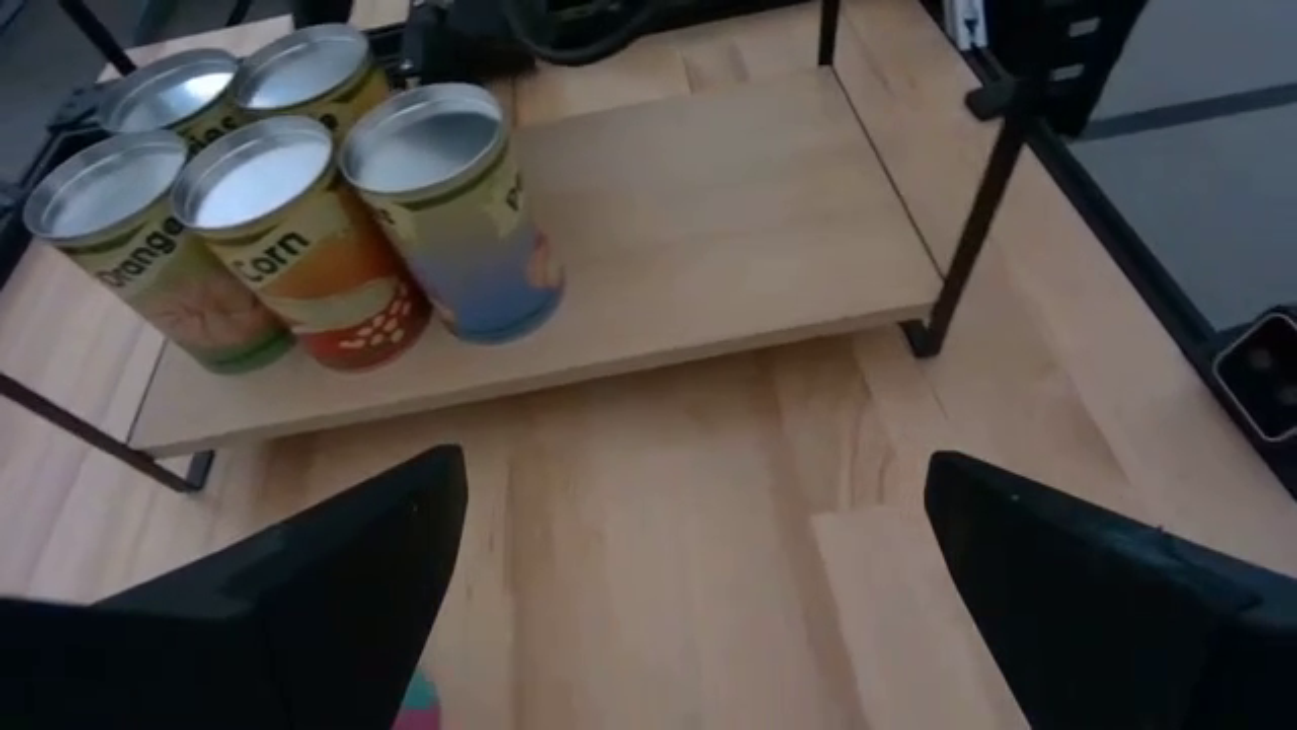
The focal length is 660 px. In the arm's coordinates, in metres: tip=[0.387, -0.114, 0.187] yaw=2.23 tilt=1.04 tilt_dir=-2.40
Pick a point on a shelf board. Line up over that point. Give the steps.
Shelf board: pixel (718, 205)
Spot straight below the gripper: (747, 725)
Gap right in the picture: about 0.008 m (measured in the arm's xy plane; from this camera angle, the point appears left of the landing spot)
Gap up in the picture: about 0.238 m
Picture right, in the arm's axes = (cos(yaw), sin(yaw)) = (cos(2.23), sin(2.23)) = (-0.612, 0.790)
Picture up, in the arm's axes = (-sin(yaw), cos(yaw)) = (-0.790, -0.612)
Move = gap right * picture right + gap up * picture up = 0.008 * (-0.612, 0.790) + 0.238 * (-0.790, -0.612) = (-0.193, -0.139) m
New position = tip + move = (0.387, -0.114) + (-0.193, -0.139) = (0.194, -0.253) m
Length of the move = sqrt((-0.193)^2 + (-0.139)^2) = 0.238 m
Lined up already (within 0.02 m)? 0.238 >= 0.02, so no
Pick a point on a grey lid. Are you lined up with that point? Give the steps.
Grey lid: pixel (177, 84)
Spot straight below the gripper: (747, 725)
Gap right in the picture: about -0.249 m
Gap up in the picture: about 0.254 m
Picture right, in the arm's axes = (cos(yaw), sin(yaw)) = (cos(2.23), sin(2.23)) = (-0.612, 0.790)
Picture up, in the arm's axes = (-sin(yaw), cos(yaw)) = (-0.790, -0.612)
Move = gap right * picture right + gap up * picture up = -0.249 * (-0.612, 0.790) + 0.254 * (-0.790, -0.612) = (-0.048, -0.352) m
New position = tip + move = (0.387, -0.114) + (-0.048, -0.352) = (0.339, -0.466) m
Length of the move = sqrt((-0.048)^2 + (-0.352)^2) = 0.355 m
Lined up (within 0.02 m)? 0.355 >= 0.02, so no
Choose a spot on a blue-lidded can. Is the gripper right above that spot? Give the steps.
Blue-lidded can: pixel (430, 165)
Spot straight below the gripper: (747, 725)
Gap right in the picture: about -0.103 m
Gap up in the picture: about 0.168 m
Picture right, in the arm's axes = (cos(yaw), sin(yaw)) = (cos(2.23), sin(2.23)) = (-0.612, 0.790)
Picture up, in the arm's axes = (-sin(yaw), cos(yaw)) = (-0.790, -0.612)
Move = gap right * picture right + gap up * picture up = -0.103 * (-0.612, 0.790) + 0.168 * (-0.790, -0.612) = (-0.070, -0.184) m
New position = tip + move = (0.387, -0.114) + (-0.070, -0.184) = (0.317, -0.298) m
Length of the move = sqrt((-0.070)^2 + (-0.184)^2) = 0.197 m
Lined up (within 0.02 m)? 0.197 >= 0.02, so no
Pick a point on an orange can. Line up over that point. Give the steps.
Orange can: pixel (268, 203)
Spot straight below the gripper: (747, 725)
Gap right in the picture: about -0.163 m
Gap up in the picture: about 0.153 m
Picture right, in the arm's axes = (cos(yaw), sin(yaw)) = (cos(2.23), sin(2.23)) = (-0.612, 0.790)
Picture up, in the arm's axes = (-sin(yaw), cos(yaw)) = (-0.790, -0.612)
Move = gap right * picture right + gap up * picture up = -0.163 * (-0.612, 0.790) + 0.153 * (-0.790, -0.612) = (-0.021, -0.222) m
New position = tip + move = (0.387, -0.114) + (-0.021, -0.222) = (0.366, -0.336) m
Length of the move = sqrt((-0.021)^2 + (-0.222)^2) = 0.223 m
Lined up already (within 0.02 m)? 0.223 >= 0.02, so no
